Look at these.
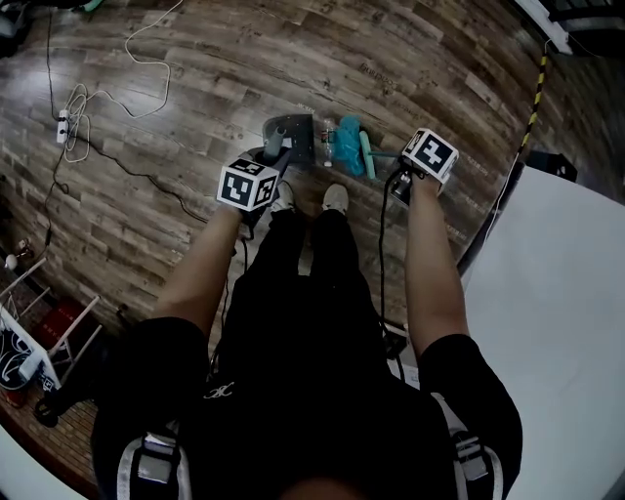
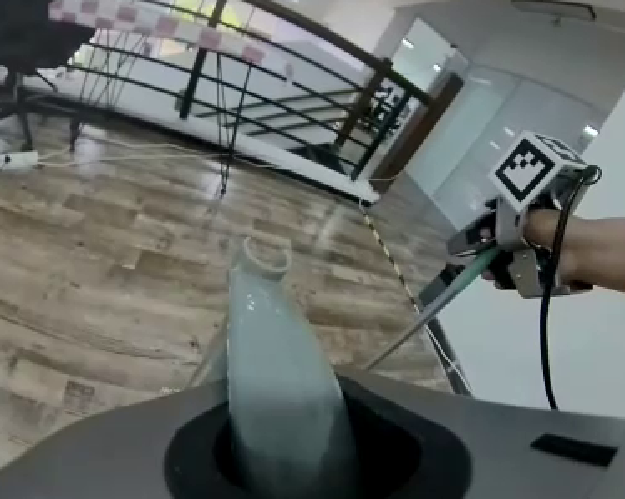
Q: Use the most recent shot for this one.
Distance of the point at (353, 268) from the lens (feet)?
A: 4.7 ft
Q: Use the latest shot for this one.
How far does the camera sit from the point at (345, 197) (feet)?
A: 6.8 ft
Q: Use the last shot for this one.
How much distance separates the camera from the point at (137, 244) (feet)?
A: 2.8 ft
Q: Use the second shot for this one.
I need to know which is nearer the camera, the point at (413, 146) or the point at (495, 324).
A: The point at (495, 324)
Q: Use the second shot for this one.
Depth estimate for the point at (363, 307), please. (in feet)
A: 4.0 ft
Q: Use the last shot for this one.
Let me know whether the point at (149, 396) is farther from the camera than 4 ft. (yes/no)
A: No
